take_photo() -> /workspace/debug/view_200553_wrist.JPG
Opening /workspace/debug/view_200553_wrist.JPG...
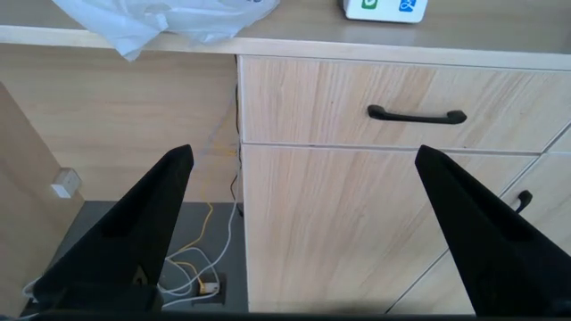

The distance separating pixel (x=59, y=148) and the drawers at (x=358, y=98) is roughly 1.085 m.
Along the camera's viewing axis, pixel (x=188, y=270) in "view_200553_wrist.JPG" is 1.066 m out.
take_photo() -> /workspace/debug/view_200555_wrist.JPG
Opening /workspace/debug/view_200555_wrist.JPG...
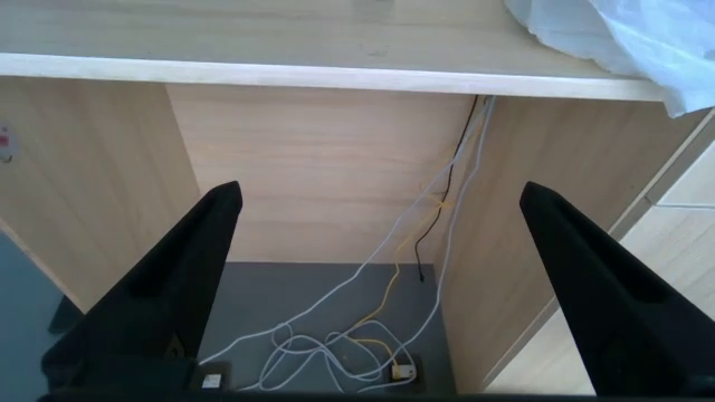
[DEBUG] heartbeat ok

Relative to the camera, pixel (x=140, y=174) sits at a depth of 0.711 m.
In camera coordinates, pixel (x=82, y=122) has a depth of 0.556 m.
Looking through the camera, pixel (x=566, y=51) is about 0.326 m away.
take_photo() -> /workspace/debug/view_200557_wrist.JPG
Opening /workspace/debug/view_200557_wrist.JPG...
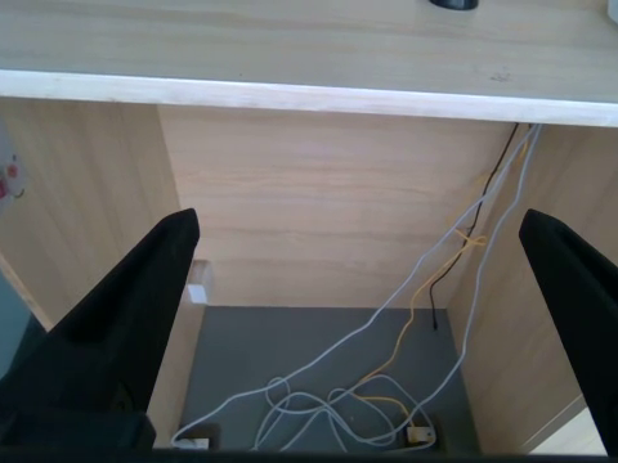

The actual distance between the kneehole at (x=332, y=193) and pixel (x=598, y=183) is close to 0.496 m.
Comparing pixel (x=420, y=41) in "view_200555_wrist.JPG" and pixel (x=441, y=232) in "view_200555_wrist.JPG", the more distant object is pixel (x=441, y=232) in "view_200555_wrist.JPG".
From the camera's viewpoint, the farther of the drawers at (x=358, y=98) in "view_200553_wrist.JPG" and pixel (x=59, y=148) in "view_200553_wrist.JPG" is pixel (x=59, y=148) in "view_200553_wrist.JPG".
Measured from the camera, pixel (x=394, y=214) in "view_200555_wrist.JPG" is 1.091 m away.
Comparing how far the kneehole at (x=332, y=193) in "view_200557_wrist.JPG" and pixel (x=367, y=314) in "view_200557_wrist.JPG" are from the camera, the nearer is the kneehole at (x=332, y=193) in "view_200557_wrist.JPG".
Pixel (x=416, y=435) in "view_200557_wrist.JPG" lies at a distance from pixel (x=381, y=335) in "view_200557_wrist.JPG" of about 0.269 m.
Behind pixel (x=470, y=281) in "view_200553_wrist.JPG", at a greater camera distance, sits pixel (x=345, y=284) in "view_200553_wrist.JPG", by 0.677 m.
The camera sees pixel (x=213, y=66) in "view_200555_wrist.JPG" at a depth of 0.280 m.
